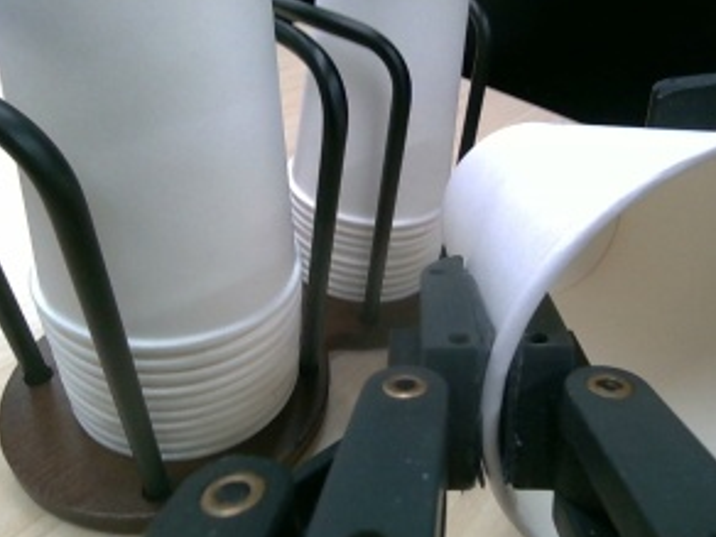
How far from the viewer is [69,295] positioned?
141 millimetres

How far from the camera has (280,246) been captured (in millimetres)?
157

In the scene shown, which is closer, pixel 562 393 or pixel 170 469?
pixel 562 393

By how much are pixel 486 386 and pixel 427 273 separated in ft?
0.107

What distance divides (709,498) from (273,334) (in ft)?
0.437

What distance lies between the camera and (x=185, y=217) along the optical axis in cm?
12.9

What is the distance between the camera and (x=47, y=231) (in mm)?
134

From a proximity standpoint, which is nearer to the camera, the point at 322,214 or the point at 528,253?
the point at 528,253

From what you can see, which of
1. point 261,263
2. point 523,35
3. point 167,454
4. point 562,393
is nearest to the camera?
point 562,393

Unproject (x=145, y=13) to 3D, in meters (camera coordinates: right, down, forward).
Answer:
(-0.039, -0.048, 0.104)

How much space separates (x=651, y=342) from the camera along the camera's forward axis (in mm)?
154

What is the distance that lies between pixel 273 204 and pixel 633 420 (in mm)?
110

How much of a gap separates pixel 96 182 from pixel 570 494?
110 millimetres

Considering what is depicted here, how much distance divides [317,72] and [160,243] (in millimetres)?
59

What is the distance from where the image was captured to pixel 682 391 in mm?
137

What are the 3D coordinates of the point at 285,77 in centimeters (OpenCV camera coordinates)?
(-6.4, -17.3, 49.1)

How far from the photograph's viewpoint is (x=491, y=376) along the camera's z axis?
0.077 meters

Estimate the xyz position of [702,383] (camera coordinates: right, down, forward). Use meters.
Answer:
(0.092, 0.031, 0.132)

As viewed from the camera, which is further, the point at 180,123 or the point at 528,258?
the point at 180,123

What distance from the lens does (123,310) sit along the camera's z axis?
138 mm

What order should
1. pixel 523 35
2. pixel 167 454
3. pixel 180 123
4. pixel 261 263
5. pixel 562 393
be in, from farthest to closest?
pixel 523 35 → pixel 167 454 → pixel 261 263 → pixel 180 123 → pixel 562 393

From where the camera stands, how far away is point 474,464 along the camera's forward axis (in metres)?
0.079

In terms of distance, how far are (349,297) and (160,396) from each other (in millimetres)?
102
